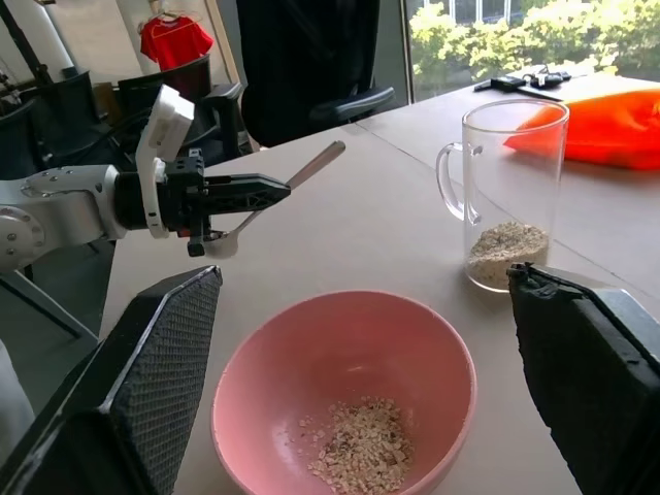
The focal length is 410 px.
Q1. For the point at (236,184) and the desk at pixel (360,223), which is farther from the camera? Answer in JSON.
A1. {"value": "desk at pixel (360,223)"}

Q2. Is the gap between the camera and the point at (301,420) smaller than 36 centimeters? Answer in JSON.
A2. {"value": true}

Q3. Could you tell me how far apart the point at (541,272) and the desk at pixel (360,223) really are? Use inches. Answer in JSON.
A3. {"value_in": 13.1}

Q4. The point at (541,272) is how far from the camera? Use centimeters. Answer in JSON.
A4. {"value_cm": 8.7}

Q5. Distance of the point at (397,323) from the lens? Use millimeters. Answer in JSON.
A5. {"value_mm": 244}

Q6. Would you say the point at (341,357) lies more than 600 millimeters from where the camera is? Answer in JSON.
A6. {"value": false}

